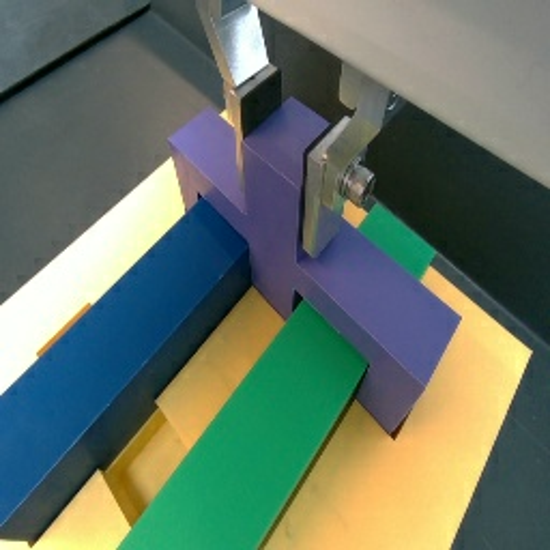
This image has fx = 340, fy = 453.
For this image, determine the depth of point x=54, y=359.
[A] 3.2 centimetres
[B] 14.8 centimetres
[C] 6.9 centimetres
B
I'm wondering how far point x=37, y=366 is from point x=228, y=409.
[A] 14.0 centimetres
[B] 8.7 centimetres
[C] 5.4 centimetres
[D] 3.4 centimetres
B
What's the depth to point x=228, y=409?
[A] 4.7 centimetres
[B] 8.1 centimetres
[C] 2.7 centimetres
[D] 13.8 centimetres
D
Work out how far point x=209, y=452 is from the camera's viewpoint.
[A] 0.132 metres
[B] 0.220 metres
A
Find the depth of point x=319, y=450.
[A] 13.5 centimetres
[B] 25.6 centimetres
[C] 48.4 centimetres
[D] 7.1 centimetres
A
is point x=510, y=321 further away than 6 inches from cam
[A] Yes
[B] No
A
